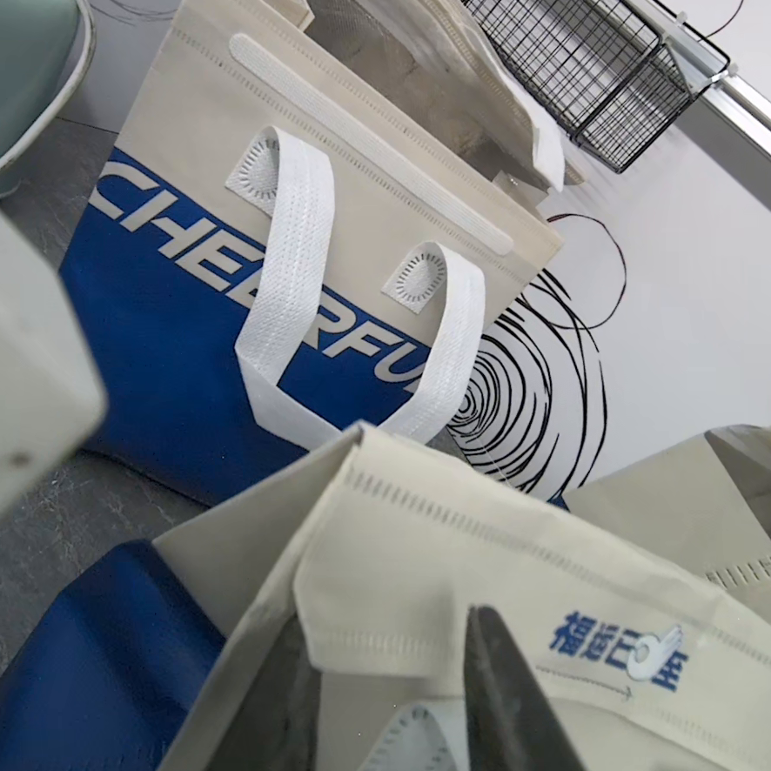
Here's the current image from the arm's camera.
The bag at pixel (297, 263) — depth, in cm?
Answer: Around 21.9 cm
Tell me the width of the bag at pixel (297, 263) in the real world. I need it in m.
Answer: Around 0.177 m
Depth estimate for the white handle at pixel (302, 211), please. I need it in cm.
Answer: Around 22.0 cm
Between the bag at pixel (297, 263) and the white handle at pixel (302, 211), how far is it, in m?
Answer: Around 0.018 m
